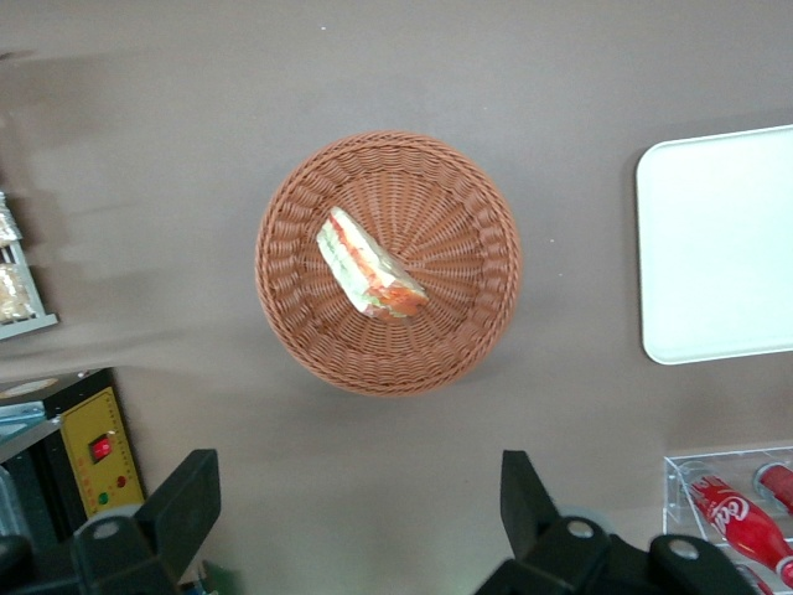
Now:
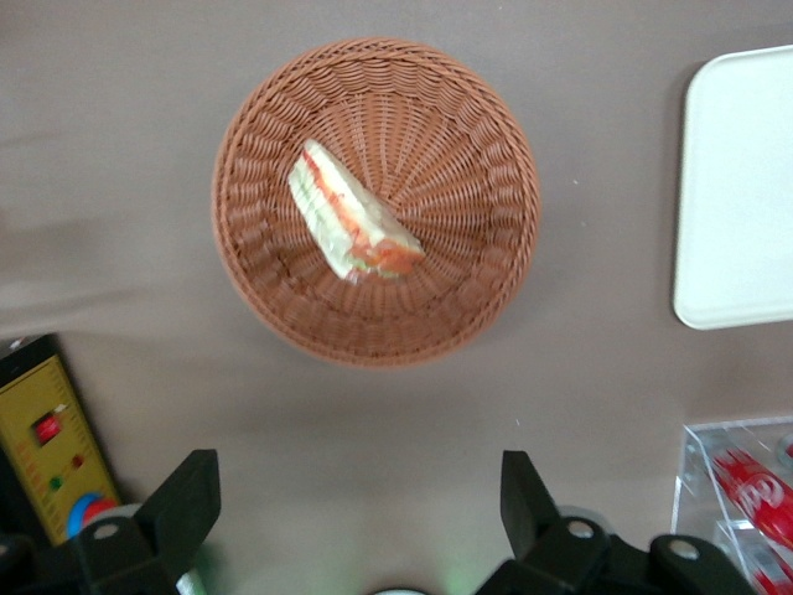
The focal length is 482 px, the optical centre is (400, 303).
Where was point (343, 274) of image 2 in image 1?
[362, 309]
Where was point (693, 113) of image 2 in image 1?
[643, 186]
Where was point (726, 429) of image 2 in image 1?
[703, 459]
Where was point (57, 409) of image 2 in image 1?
[109, 433]
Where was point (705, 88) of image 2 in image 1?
[650, 167]
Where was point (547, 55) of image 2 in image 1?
[523, 142]
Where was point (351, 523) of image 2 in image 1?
[361, 551]
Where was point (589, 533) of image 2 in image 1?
on the gripper
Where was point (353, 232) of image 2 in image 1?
[370, 276]
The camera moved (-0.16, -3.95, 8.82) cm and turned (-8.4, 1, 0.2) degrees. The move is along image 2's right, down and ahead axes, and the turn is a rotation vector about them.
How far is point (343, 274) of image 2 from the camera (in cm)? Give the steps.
Match in image 1: (362, 309)
Lens distortion: small
Without the rotation = (362, 309) rotated by (8.4, -1, -0.2) degrees = (353, 238)
Shift in y = 238 - 274 = -36 px
Pixels from centre = 238 - 303 = -65 px
Depth = (focal length · move down - pixels from centre · move ahead) / shift = (482 · (-3.95) - (-65) · 8.82) / (-36) = (-1903.9 - (-573.3)) / (-36) = -1330.6 / (-36) = 37.0 cm
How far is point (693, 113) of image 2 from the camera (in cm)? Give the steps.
Match in image 1: (643, 186)
Lens distortion: small
Without the rotation = (643, 186) rotated by (8.4, -1, -0.2) degrees = (643, 108)
Shift in x = 643 - 693 = -50 px
Pixels from centre = 643 - 400 = 243 px
Depth = (focal length · move right - pixels from centre · move ahead) / shift = (482 · (-0.16) - 243 · 8.82) / (-50) = (-77.12 - 2143.26) / (-50) = -2220.38 / (-50) = 44.4 cm
